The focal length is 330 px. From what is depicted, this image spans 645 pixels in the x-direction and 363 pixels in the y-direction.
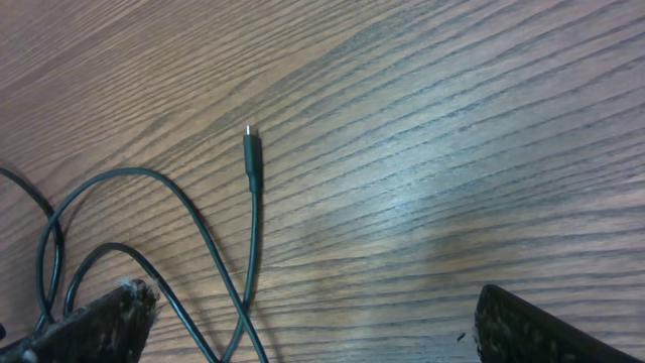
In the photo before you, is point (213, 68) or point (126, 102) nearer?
point (213, 68)

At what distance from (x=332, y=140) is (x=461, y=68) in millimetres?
78

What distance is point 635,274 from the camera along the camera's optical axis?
0.454ft

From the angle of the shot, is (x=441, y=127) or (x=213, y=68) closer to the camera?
(x=441, y=127)

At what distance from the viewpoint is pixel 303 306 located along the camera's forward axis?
186mm

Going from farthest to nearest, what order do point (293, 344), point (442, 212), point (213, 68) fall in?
point (213, 68)
point (293, 344)
point (442, 212)

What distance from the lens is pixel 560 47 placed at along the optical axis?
0.507ft

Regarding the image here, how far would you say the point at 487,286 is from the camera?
9.2 centimetres

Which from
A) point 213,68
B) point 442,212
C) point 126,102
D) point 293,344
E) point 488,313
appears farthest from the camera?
point 126,102

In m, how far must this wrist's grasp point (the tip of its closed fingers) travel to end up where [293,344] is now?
0.110

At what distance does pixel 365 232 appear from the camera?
178mm

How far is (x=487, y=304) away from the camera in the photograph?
90mm

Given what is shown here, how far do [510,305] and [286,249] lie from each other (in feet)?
0.430

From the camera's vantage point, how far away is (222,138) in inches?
8.44

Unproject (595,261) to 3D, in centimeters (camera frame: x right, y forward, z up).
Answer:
(12.2, 14.3, -3.6)

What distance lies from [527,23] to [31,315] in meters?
0.396

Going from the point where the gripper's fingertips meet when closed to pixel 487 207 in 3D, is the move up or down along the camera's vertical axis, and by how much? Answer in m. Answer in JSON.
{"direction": "up", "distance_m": 0.021}

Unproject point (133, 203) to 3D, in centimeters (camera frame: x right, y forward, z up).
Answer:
(-13.5, 23.5, -1.7)

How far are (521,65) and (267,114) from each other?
0.140 m

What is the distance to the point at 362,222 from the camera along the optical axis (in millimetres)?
179

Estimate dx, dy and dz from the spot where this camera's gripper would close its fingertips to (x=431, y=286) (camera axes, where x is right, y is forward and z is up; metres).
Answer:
(0.057, 0.070, -0.019)

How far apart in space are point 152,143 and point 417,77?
0.185 meters

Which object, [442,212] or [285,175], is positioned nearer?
[442,212]

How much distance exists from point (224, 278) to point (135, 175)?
0.345 feet

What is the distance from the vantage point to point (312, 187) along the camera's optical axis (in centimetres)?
19.0

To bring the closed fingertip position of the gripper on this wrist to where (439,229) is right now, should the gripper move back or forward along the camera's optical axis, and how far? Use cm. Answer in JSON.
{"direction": "forward", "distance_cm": 7.1}

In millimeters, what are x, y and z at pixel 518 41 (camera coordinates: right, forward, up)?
(99, 161, 69)
